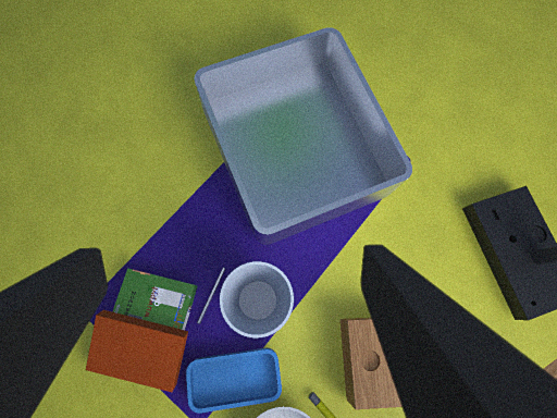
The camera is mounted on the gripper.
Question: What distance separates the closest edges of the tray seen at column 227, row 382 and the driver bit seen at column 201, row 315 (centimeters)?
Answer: 4.3 centimetres

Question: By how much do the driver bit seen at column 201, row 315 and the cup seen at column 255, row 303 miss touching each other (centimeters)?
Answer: 3.0 centimetres

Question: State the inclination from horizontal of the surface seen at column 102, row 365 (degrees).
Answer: 21°

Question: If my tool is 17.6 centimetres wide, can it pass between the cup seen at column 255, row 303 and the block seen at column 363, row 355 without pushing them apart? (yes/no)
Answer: No

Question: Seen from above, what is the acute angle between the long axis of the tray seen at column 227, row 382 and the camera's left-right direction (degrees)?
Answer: 8°

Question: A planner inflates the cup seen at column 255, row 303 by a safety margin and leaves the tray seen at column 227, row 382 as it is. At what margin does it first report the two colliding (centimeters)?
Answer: 3.2 centimetres

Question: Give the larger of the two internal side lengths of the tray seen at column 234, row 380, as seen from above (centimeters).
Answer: 10.8 centimetres

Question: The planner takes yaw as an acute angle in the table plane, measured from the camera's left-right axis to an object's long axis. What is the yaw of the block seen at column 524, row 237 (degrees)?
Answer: 72°

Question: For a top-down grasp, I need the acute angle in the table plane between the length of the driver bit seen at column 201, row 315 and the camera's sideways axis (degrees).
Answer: 67°

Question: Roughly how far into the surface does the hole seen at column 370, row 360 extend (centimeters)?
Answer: 0.7 centimetres

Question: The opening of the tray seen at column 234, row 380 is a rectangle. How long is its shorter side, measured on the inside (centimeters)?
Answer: 5.2 centimetres

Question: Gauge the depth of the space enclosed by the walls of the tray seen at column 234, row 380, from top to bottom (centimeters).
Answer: 1.6 centimetres

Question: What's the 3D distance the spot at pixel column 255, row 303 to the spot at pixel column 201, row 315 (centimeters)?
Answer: 7.4 centimetres

